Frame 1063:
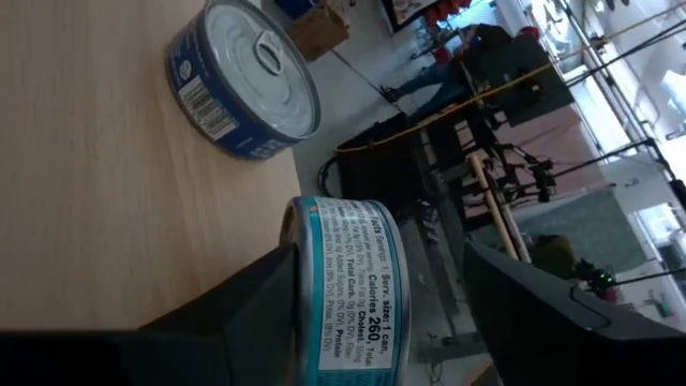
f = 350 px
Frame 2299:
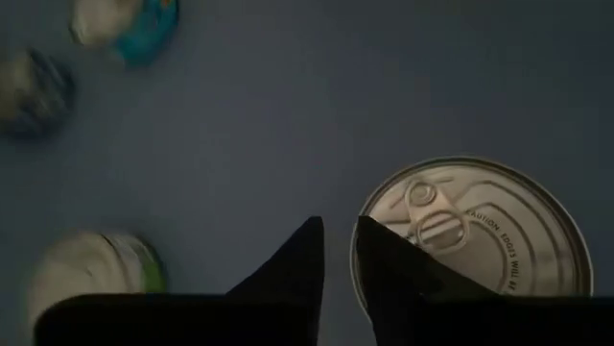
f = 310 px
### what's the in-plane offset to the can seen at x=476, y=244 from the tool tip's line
54 millimeters to the right; 11 millimeters down

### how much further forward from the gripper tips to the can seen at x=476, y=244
7 millimeters

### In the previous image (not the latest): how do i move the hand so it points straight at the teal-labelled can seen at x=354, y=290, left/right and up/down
8 millimeters to the left; 1 millimeter down

